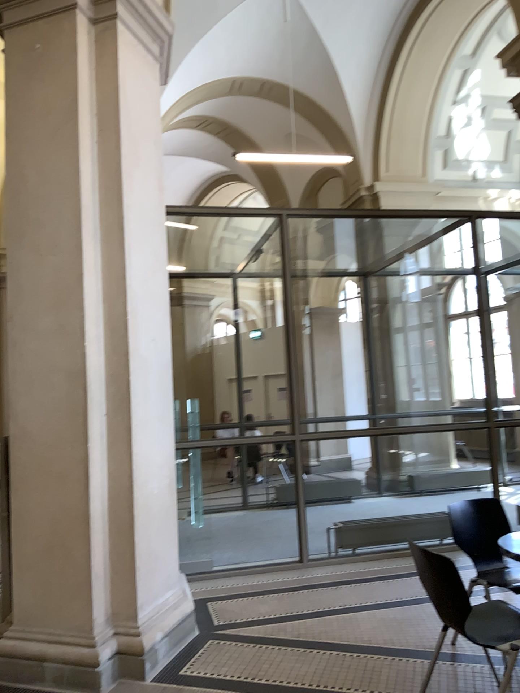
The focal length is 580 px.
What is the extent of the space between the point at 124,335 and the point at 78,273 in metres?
0.48

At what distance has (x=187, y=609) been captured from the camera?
377 cm

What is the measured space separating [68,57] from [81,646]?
11.3ft

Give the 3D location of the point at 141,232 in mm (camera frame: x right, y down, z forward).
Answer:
(-786, -730, 3781)

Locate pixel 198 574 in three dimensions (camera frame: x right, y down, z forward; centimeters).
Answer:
(-52, 189, 477)

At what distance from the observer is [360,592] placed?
14.0 feet

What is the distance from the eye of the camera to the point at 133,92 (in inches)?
151

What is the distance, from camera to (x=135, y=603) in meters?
3.34

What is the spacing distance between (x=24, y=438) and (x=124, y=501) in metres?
0.70

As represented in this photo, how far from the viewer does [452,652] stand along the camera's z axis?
10.8 feet

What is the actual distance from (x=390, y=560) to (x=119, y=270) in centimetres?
331

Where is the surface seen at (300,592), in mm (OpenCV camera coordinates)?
(295, 1851, 4309)

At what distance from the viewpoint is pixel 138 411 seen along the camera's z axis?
11.8 ft

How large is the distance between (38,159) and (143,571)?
2.56 meters

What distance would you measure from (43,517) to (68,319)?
45.3 inches

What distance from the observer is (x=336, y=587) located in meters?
4.38

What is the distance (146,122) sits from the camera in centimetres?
391

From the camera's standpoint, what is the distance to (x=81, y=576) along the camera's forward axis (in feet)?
10.7
